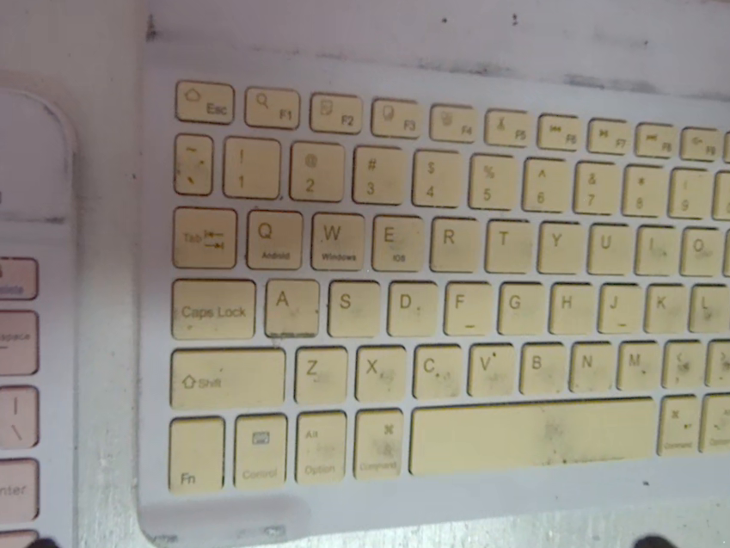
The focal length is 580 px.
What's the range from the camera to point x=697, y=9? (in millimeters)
178 millimeters
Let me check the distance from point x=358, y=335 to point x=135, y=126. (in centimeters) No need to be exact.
8 centimeters
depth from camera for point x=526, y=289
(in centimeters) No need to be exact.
17 centimeters
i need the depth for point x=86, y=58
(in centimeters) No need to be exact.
14 centimeters
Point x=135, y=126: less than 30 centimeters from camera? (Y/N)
Y
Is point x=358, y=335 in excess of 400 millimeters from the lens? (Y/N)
N
